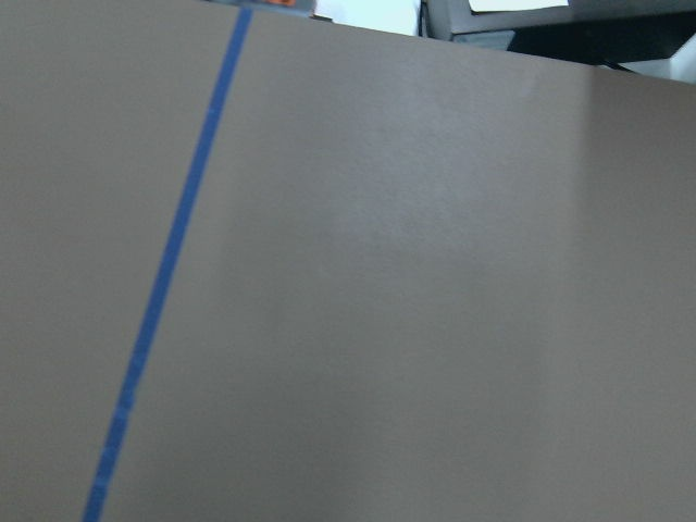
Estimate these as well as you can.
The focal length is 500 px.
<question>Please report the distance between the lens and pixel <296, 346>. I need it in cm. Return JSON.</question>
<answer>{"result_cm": 29.8}</answer>
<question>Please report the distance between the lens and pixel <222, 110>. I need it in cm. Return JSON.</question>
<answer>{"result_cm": 33.3}</answer>
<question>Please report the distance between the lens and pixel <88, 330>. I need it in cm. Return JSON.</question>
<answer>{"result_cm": 29.5}</answer>
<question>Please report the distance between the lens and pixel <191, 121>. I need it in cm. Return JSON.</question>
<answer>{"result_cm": 33.0}</answer>
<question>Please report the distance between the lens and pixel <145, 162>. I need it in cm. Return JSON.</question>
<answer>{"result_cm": 32.1}</answer>
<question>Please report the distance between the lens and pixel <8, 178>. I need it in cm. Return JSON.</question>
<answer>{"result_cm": 31.5}</answer>
